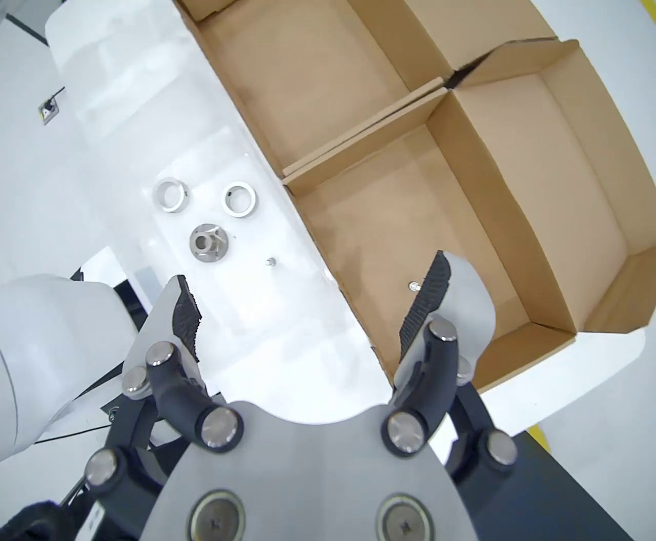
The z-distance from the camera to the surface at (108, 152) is 37 cm.
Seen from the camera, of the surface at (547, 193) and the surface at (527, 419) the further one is the surface at (527, 419).
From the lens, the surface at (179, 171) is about 36 cm away.
